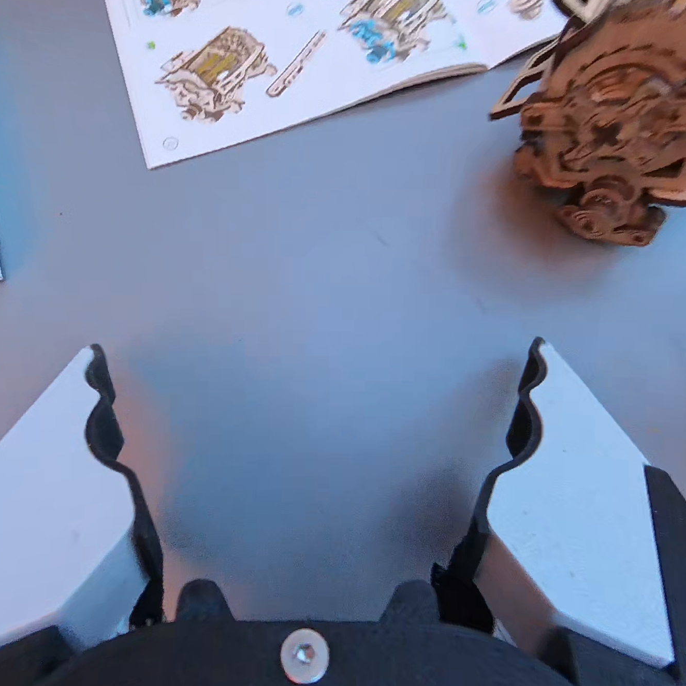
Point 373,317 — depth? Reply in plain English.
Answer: Around 15.8 centimetres.
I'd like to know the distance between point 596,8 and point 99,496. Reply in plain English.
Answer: About 15.8 centimetres apart.
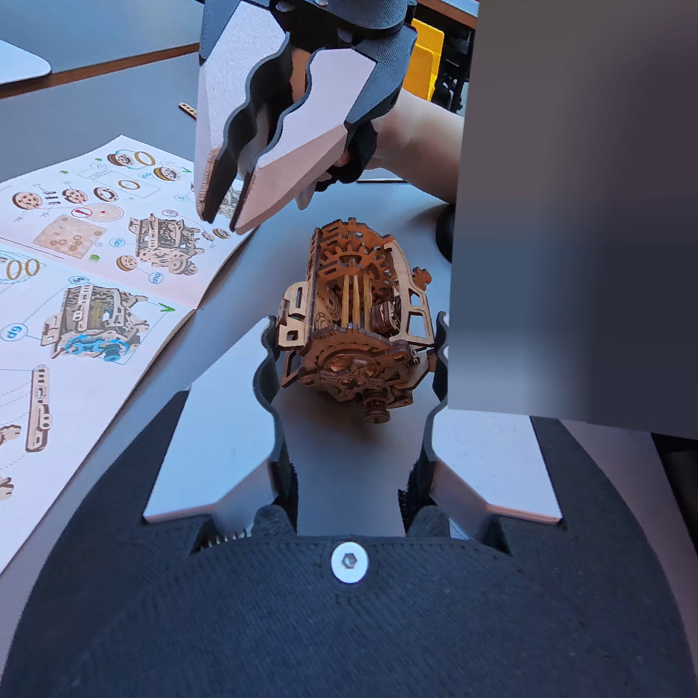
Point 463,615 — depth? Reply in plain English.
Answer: Around 4.5 centimetres.
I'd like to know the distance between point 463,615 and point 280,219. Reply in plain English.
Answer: About 27.9 centimetres apart.
